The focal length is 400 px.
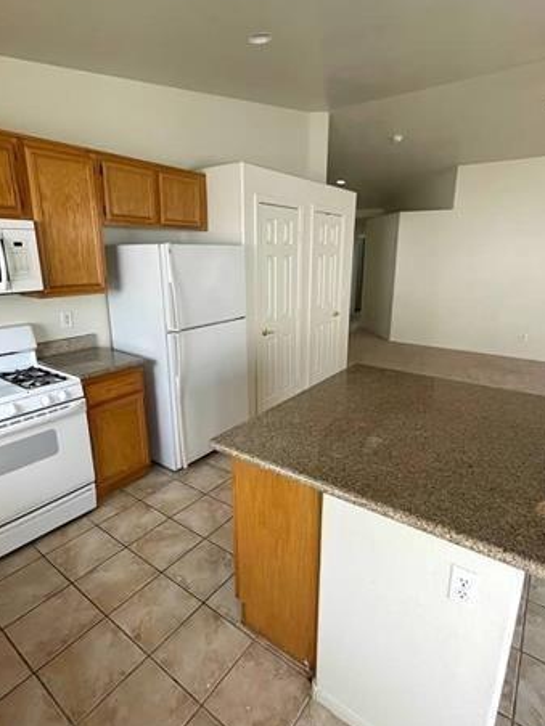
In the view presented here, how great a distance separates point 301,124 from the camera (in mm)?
4113

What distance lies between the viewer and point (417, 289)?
22.6 feet

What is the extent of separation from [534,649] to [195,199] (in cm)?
332

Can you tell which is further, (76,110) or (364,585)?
(76,110)

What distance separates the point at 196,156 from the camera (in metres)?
3.38

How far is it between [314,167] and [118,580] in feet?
13.4

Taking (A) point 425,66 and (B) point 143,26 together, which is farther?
(A) point 425,66

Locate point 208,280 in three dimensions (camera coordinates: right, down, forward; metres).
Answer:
(-0.45, -0.59, 2.83)

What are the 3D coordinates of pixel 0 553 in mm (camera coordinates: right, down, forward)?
(-1437, 1004, 2156)

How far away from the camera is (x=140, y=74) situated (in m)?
2.80

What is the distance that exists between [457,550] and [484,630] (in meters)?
0.21

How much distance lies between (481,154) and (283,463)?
5.93 metres

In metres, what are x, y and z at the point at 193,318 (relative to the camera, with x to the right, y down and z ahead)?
(-0.55, -0.31, 2.78)

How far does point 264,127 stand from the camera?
3.82 meters

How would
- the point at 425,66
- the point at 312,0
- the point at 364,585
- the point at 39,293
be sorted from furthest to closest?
the point at 425,66 → the point at 39,293 → the point at 312,0 → the point at 364,585

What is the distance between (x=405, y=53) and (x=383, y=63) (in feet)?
0.61

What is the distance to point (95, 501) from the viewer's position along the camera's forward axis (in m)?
2.58

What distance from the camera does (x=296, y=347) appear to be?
3979mm

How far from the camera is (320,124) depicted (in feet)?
13.6

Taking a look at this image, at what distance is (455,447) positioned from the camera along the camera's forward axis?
1431mm

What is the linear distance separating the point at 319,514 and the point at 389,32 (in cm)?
275

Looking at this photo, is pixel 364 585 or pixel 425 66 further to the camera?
pixel 425 66

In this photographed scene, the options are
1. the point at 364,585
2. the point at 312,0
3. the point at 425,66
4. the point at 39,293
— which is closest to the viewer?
the point at 364,585
